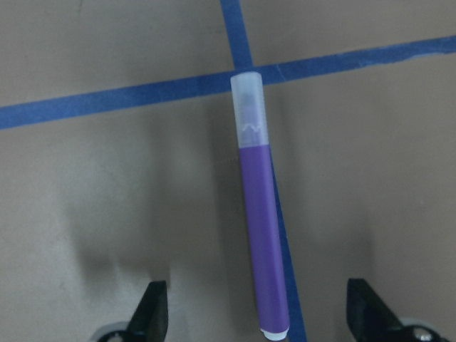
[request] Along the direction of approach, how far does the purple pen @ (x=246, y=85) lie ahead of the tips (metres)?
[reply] 0.012
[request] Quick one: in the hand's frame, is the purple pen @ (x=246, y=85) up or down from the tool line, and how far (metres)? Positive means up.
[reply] 0.099
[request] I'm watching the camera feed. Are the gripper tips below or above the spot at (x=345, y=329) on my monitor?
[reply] above
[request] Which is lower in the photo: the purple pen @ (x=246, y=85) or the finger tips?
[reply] the finger tips
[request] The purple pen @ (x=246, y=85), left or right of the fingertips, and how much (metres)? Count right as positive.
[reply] -0.005
